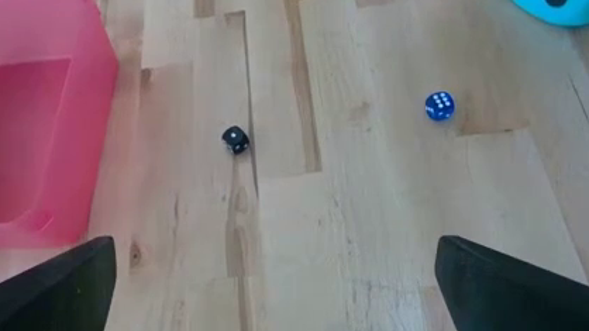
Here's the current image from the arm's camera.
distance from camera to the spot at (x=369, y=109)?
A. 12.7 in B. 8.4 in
A. 12.7 in
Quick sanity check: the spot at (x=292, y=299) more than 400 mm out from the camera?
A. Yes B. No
B. No
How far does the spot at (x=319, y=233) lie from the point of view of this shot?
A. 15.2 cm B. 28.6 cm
B. 28.6 cm
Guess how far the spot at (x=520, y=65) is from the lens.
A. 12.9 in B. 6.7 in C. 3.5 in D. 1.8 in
A. 12.9 in
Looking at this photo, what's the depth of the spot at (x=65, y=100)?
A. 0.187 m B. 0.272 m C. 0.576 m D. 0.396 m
B. 0.272 m
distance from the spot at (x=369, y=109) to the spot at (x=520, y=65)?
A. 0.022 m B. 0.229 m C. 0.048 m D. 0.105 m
D. 0.105 m
